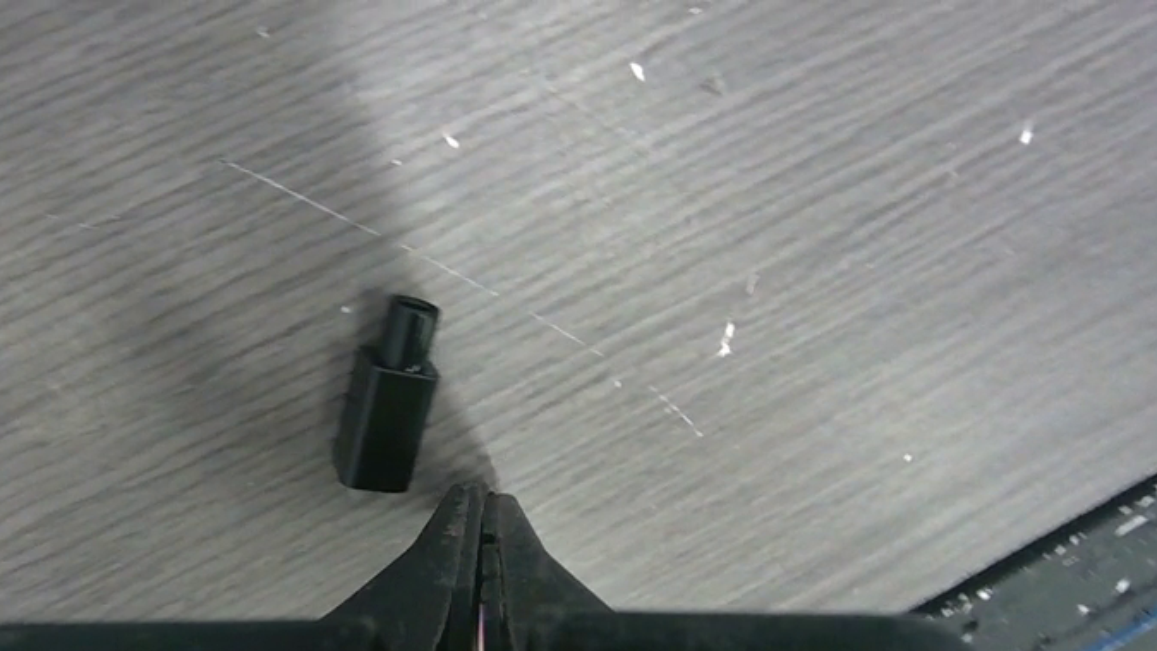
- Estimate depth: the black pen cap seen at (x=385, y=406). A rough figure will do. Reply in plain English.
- The black pen cap seen at (x=385, y=406) lies at roughly 13 centimeters from the camera.
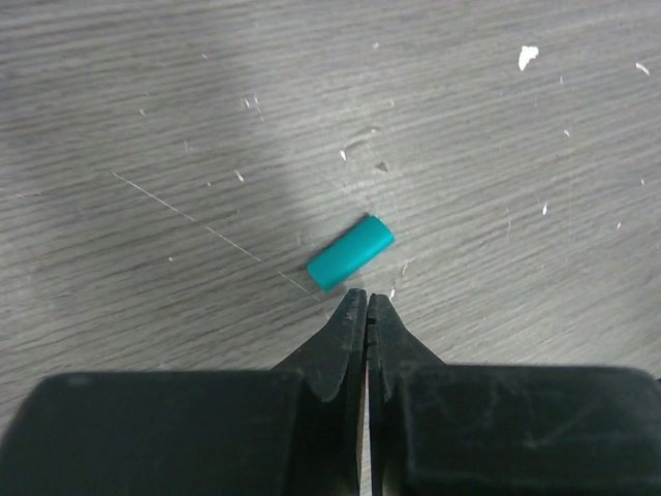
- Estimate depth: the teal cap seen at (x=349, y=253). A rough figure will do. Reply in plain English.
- The teal cap seen at (x=349, y=253) lies at roughly 15 centimeters from the camera.
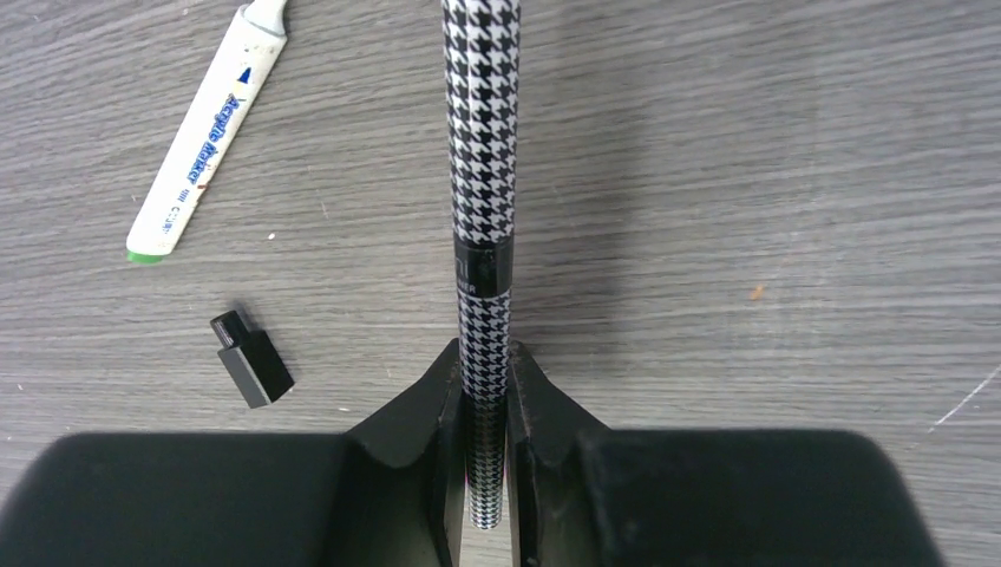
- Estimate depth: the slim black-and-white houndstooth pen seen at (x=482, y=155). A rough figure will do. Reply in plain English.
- The slim black-and-white houndstooth pen seen at (x=482, y=155) lies at roughly 7 centimeters from the camera.
